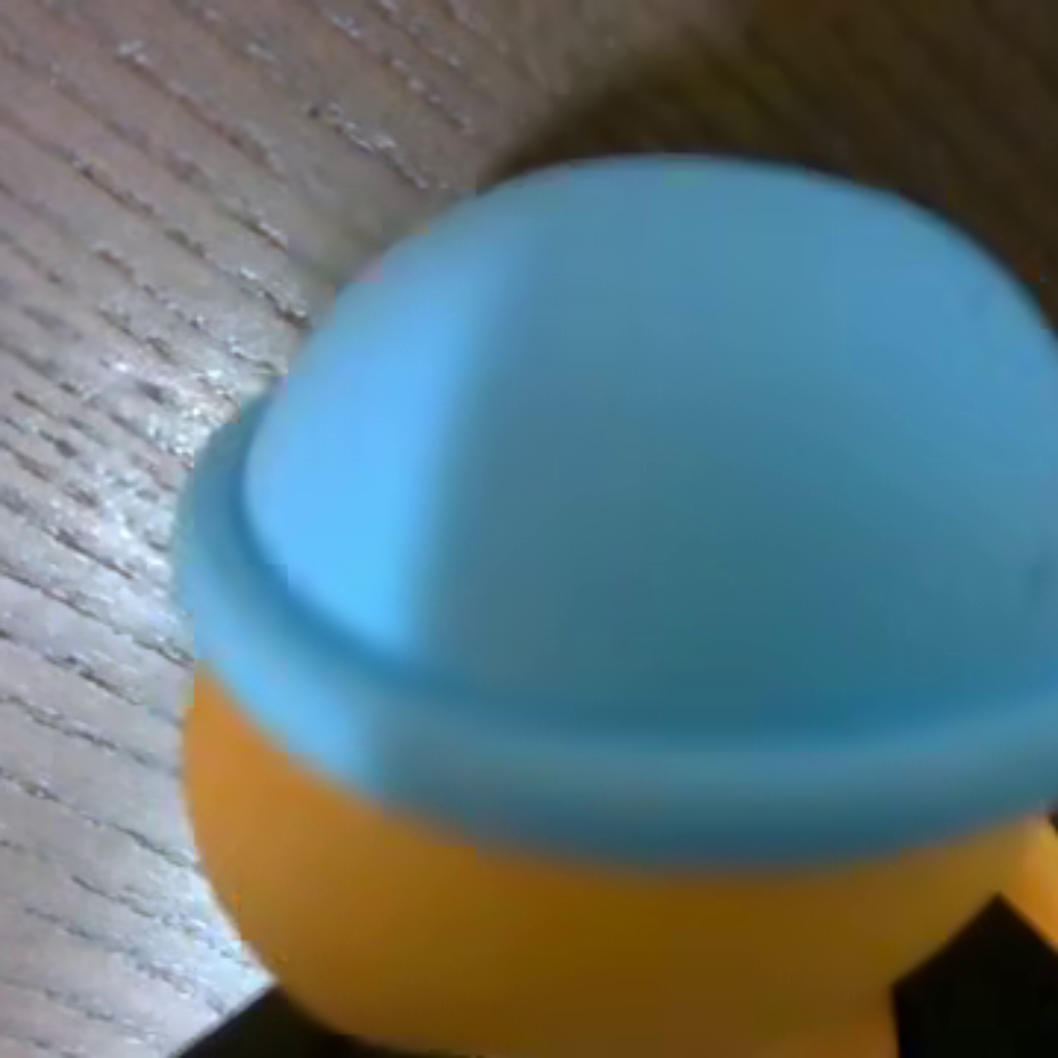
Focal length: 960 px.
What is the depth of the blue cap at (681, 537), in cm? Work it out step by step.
True size ≈ 5.0 cm
Endpoints: (681, 160), (681, 862)
Size in the image = 862 - 160 = 702 px
Depth = focal length · true size / size in the image = 960 · 5.0 / 702 = 6.8 cm
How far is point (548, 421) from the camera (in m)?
0.063
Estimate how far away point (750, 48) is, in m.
0.074
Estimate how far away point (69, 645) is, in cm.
8.5
